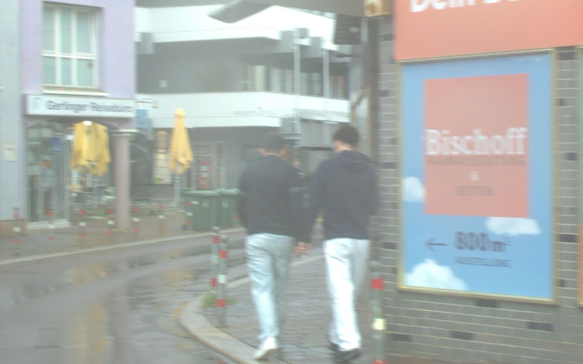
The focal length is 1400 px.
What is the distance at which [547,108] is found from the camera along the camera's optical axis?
10206mm

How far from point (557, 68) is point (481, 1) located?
881mm

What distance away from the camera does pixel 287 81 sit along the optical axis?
61589 mm

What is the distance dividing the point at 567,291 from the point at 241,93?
46.6 meters

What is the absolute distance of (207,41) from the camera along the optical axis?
5868 centimetres

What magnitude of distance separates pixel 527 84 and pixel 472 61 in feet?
1.90

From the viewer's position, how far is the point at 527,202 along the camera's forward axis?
10371 millimetres

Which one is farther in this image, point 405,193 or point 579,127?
point 405,193

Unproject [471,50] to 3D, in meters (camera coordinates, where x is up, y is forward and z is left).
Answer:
(1.00, 10.76, -1.38)

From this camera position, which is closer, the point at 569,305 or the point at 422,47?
the point at 569,305

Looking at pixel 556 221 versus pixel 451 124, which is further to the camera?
pixel 451 124

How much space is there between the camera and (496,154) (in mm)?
10611

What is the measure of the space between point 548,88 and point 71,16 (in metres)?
26.5

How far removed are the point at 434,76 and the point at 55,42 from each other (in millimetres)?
24684

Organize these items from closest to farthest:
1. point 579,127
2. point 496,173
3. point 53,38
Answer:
1. point 579,127
2. point 496,173
3. point 53,38

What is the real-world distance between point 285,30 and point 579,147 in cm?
4702

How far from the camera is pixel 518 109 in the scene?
34.1ft

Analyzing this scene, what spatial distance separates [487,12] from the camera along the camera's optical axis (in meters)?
10.6

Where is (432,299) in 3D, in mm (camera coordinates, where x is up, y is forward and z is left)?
(-926, 11123, -1117)

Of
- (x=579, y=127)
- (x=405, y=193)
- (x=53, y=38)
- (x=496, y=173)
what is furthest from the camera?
(x=53, y=38)

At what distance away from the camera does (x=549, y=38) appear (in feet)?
33.3

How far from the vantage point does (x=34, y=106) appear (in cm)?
3402

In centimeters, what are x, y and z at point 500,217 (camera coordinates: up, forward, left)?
(-27, 1062, -158)
